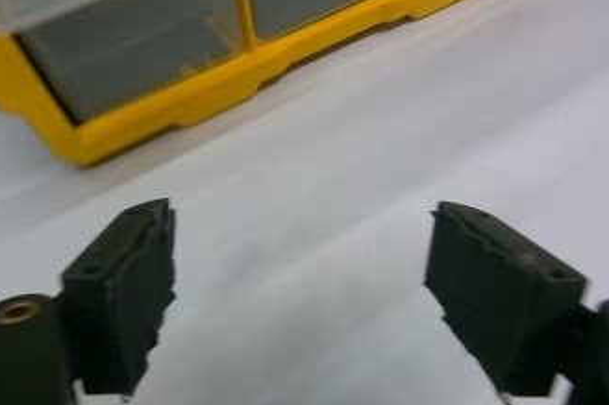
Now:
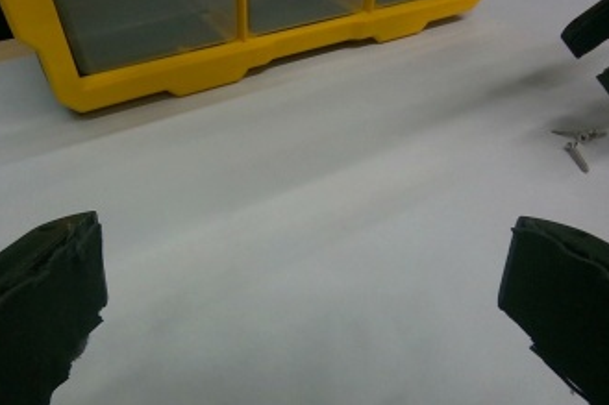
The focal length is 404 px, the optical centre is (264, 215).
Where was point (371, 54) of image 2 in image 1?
[406, 38]
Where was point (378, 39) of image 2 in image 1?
[414, 16]
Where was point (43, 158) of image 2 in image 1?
[51, 225]
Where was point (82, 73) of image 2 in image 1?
[76, 121]
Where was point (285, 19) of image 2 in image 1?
[300, 16]
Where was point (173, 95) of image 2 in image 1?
[180, 126]
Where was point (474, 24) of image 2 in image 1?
out of view
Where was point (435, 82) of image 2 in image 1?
[487, 71]
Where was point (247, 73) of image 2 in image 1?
[260, 86]
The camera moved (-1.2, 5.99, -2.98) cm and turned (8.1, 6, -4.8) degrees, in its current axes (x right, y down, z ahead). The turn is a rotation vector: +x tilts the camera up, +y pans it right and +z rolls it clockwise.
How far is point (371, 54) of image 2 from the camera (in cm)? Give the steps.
Match in image 1: (406, 38)
Lens distortion: small
With the camera's turn undone = (406, 38) rotated by (-8.1, -6, 4.8) degrees = (365, 116)
Shift in y = 116 - 54 = 62 px
Pixels from centre = 116 - 215 = -99 px
Depth = (focal length * move down - pixels from centre * move ahead) / shift = (404 * 5.99 - (-99) * (-2.98)) / 62 = (2419.96 - 295.02) / 62 = 2124.94 / 62 = 34.3 cm
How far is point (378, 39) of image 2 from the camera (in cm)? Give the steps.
Match in image 1: (414, 16)
Lens distortion: small
With the camera's turn undone = (414, 16) rotated by (-8.1, -6, 4.8) degrees = (373, 98)
Shift in y = 98 - 39 = 59 px
Pixels from centre = 98 - 215 = -117 px
Depth = (focal length * move down - pixels from centre * move ahead) / shift = (404 * 5.99 - (-117) * (-2.98)) / 59 = (2419.96 - 348.66) / 59 = 2071.3 / 59 = 35.1 cm
